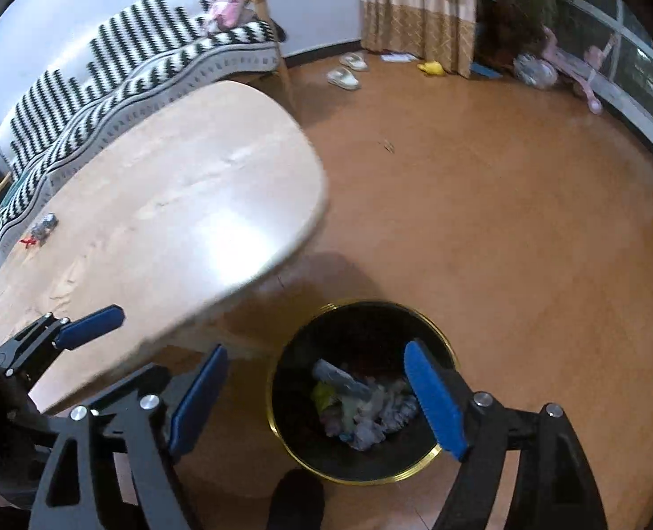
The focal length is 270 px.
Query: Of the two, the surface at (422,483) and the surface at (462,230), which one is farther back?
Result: Looking at the surface at (422,483) and the surface at (462,230), the one further back is the surface at (462,230).
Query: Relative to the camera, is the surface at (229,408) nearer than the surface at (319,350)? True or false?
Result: false
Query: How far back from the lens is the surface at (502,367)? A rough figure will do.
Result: In this image, the depth of the surface at (502,367) is roughly 503 mm.
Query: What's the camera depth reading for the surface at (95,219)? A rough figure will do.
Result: In this image, the depth of the surface at (95,219) is roughly 269 mm.
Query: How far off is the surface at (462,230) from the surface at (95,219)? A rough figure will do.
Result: The surface at (462,230) lies at a distance from the surface at (95,219) of about 820 mm.
